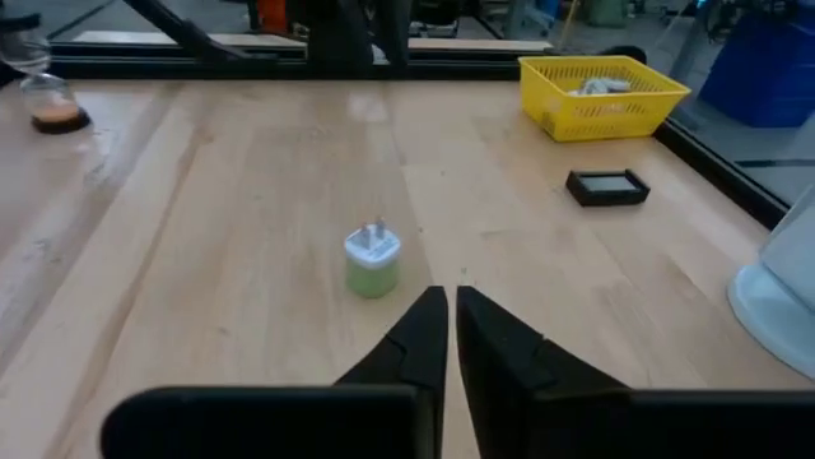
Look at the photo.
Taking its longest dimension, the small green charger block at [372, 244] measures about 1.9 inches.
The small green charger block at [372, 244] is approximately 1.2 inches in width.
